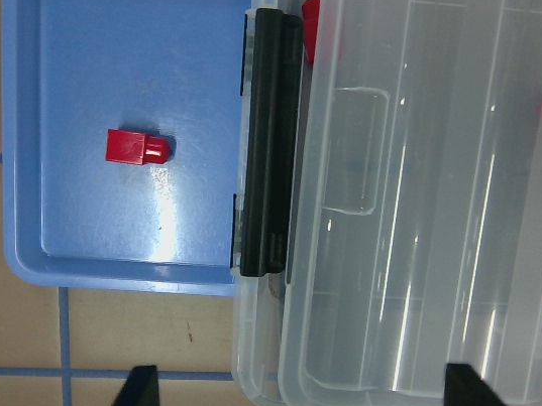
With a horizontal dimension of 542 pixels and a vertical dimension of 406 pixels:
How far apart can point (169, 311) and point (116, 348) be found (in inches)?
2.85

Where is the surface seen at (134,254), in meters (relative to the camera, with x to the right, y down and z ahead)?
(-0.146, 0.055, 0.500)

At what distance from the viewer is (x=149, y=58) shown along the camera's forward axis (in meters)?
0.468

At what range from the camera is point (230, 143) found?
48.3 centimetres

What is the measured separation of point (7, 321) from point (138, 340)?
144mm

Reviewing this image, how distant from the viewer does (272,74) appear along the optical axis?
0.304m

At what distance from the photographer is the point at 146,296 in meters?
0.506

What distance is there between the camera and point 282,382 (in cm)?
34.0

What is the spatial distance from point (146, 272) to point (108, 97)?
18.6 centimetres

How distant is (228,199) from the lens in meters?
0.492

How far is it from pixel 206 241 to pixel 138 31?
0.224 metres

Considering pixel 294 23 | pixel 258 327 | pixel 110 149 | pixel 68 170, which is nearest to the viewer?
pixel 294 23

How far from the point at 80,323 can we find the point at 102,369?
0.057 m

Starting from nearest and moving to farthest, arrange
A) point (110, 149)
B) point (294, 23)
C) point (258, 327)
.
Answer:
1. point (294, 23)
2. point (258, 327)
3. point (110, 149)

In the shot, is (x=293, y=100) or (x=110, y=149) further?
(x=110, y=149)

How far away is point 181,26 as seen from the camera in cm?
46.4

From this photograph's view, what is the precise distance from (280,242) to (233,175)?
0.178m

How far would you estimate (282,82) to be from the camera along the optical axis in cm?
30.8

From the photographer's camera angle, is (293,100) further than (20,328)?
No

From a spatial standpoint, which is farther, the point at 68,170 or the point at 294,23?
the point at 68,170

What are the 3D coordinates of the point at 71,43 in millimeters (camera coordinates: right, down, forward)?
(-200, -160, 465)

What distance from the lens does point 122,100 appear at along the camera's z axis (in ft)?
1.556

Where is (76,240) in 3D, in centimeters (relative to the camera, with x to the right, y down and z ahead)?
(-20.7, 4.0, 49.6)
